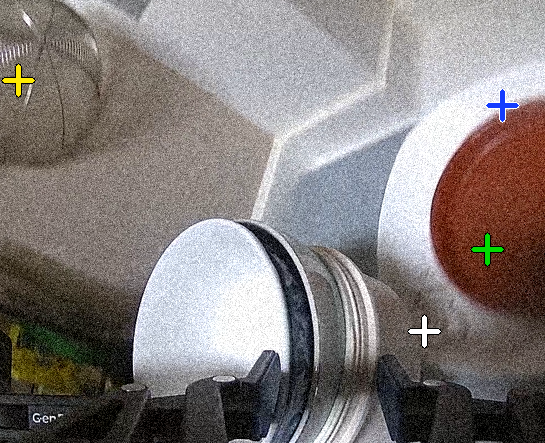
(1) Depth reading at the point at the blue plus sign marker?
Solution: 260 millimetres
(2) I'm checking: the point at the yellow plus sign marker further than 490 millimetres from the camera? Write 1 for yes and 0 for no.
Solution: 0
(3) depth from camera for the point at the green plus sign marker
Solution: 241 millimetres
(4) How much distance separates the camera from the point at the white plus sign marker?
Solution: 236 millimetres
